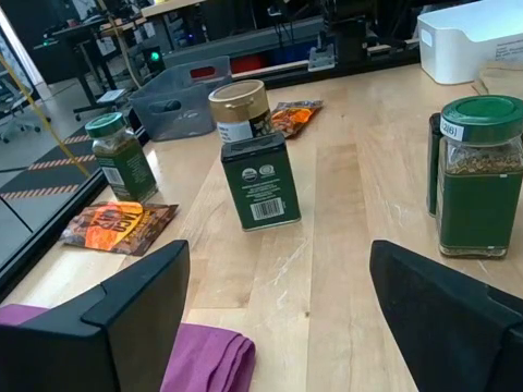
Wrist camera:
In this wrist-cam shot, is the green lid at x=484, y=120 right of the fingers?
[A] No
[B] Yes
[B] Yes
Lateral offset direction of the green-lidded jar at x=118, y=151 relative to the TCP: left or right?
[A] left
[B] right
[A] left
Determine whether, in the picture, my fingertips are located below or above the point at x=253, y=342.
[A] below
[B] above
[B] above
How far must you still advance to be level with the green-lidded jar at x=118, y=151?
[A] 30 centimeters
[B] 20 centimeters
[A] 30 centimeters
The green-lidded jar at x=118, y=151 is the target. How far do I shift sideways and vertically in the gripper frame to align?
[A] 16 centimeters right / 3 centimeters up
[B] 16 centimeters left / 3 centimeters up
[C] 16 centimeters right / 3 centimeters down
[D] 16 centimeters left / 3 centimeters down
[D] 16 centimeters left / 3 centimeters down
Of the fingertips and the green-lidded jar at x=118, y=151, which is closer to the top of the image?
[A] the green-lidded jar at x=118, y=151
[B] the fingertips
[A] the green-lidded jar at x=118, y=151
